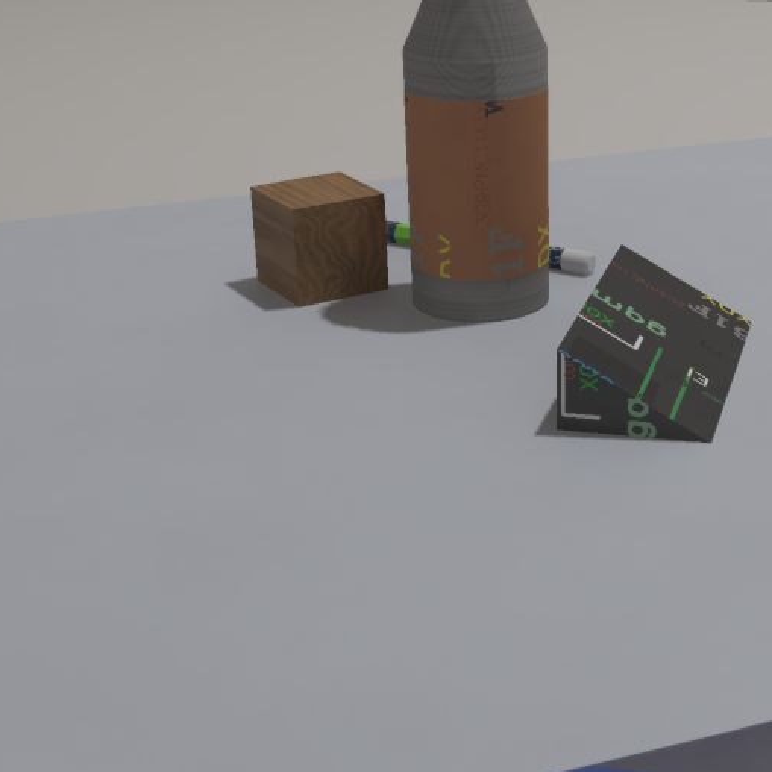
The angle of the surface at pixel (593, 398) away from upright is 0°.
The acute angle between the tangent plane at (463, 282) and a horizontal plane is 89°.
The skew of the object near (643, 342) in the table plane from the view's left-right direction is 72°.
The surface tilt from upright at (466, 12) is 24°.
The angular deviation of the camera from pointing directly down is 68°.
